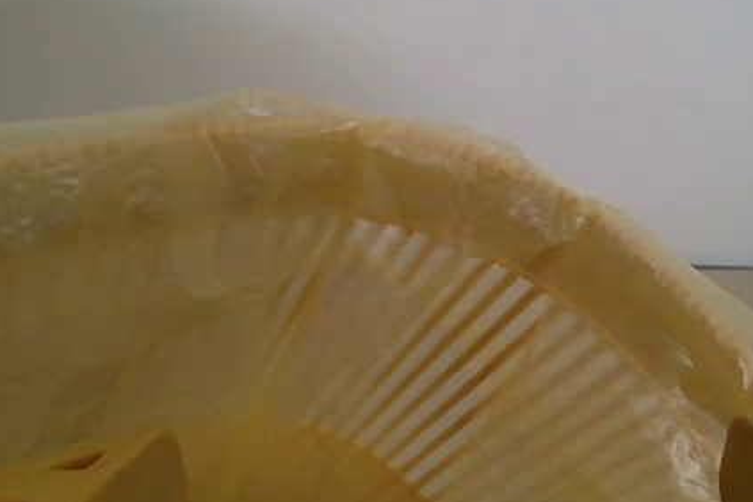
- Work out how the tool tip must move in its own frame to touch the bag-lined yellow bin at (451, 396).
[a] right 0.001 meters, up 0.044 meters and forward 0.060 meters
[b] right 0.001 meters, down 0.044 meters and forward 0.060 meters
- b
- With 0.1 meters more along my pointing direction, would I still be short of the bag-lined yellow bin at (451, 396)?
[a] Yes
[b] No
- b
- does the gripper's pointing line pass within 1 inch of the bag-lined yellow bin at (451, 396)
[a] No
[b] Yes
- a
